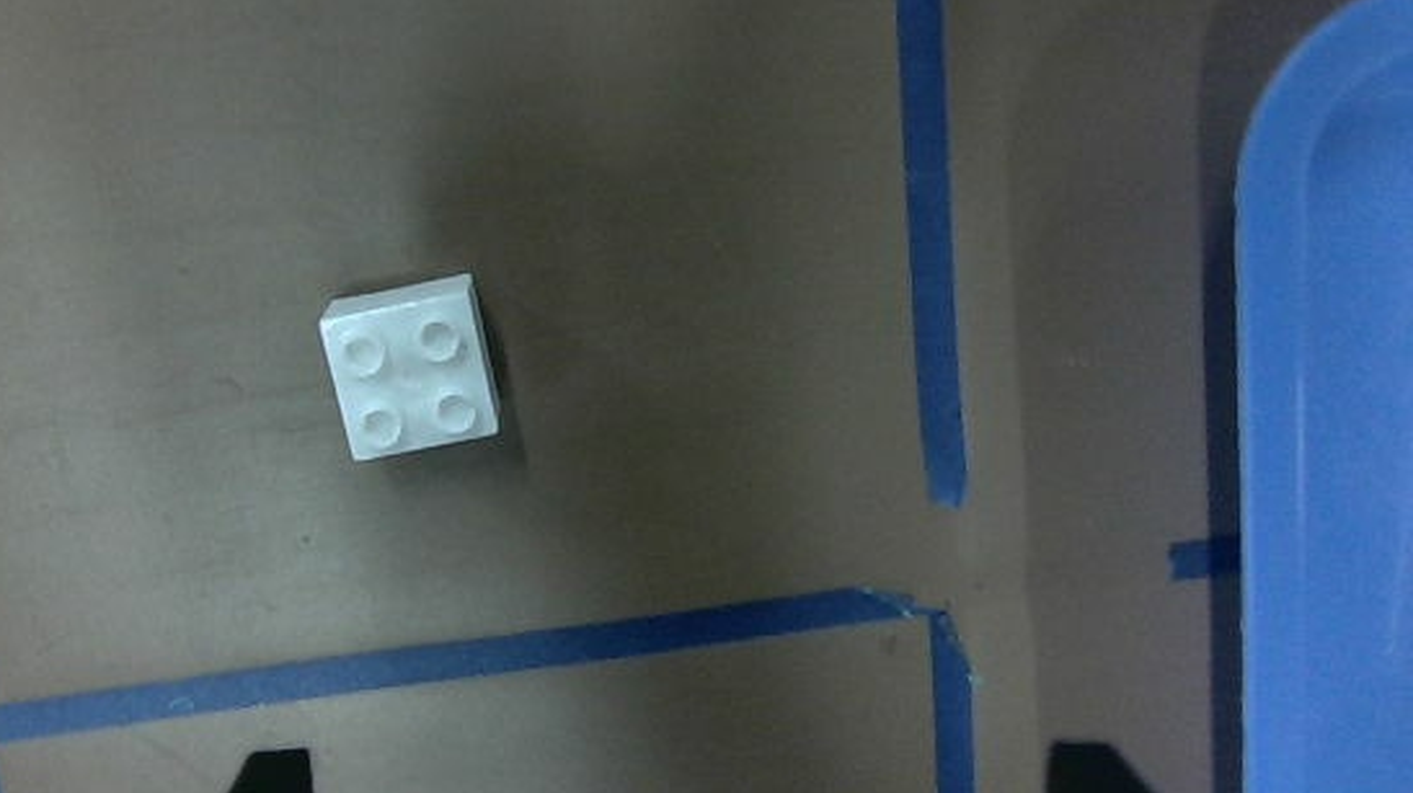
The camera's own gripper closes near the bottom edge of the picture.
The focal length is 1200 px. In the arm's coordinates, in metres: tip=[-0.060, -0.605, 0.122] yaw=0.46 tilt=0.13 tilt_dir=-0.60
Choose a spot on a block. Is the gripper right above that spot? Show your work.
Block: pixel (406, 350)
Going straight down, the gripper lands at: (615, 459)
Error right in the image ~ -0.045 m
Error up in the image ~ 0.033 m
Image right, in the arm's axes = (cos(yaw), sin(yaw)) = (cos(0.46), sin(0.46)) = (0.896, 0.444)
Image up, in the arm's axes = (-sin(yaw), cos(yaw)) = (-0.444, 0.896)
Move = error right * image right + error up * image up = -0.045 * (0.896, 0.444) + 0.033 * (-0.444, 0.896) = (-0.055, 0.010) m
New position = tip + move = (-0.060, -0.605) + (-0.055, 0.010) = (-0.115, -0.595) m
Length of the move = sqrt((-0.055)**2 + 0.010**2) = 0.056 m
Lined up (within 0.02 m)? 0.056 >= 0.02, so no
